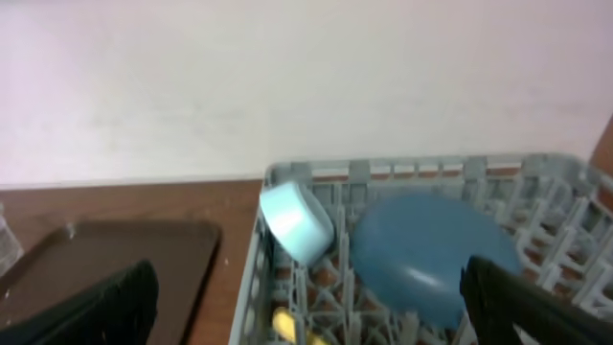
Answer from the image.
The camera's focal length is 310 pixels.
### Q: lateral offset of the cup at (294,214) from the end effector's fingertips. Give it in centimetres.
1.3 cm left

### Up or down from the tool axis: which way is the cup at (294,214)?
down

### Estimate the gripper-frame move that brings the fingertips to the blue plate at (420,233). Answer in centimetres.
13.2 cm right / 14.1 cm down / 22.2 cm forward

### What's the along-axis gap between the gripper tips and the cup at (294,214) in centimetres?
24.8 cm

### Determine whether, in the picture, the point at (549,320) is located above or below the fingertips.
below

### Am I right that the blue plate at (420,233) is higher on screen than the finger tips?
yes

